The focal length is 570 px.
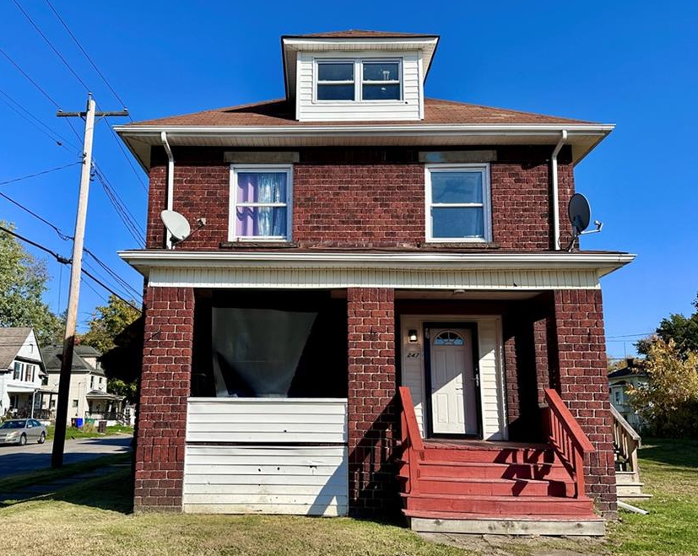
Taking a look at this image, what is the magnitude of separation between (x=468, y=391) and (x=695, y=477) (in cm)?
621

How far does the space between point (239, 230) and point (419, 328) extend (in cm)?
356

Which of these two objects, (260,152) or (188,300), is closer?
(188,300)

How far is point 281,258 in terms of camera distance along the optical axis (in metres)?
8.18

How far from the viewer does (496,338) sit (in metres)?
10.0

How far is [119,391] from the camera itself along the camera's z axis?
145 feet

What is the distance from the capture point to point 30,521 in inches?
271

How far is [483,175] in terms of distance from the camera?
991 cm

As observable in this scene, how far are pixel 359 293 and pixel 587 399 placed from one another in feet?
11.7

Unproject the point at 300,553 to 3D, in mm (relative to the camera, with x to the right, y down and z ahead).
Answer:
(-492, 2766, 5668)

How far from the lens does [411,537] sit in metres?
6.38

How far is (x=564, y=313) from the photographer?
8.26 meters

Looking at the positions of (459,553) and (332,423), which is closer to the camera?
(459,553)

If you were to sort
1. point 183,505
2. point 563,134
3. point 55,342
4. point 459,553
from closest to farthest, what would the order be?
point 459,553, point 183,505, point 563,134, point 55,342

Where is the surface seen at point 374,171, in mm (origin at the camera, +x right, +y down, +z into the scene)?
(436, -1830, 9902)

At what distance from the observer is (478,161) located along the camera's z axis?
9.86 m

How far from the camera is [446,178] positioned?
9956 millimetres

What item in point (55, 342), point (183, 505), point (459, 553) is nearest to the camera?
point (459, 553)

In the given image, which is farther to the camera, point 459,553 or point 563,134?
point 563,134

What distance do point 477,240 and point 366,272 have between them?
2.29 m

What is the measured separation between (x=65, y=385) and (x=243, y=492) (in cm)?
921

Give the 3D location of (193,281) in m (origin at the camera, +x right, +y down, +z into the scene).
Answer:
(-2.28, 0.05, 8.38)

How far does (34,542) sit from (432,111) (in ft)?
30.6
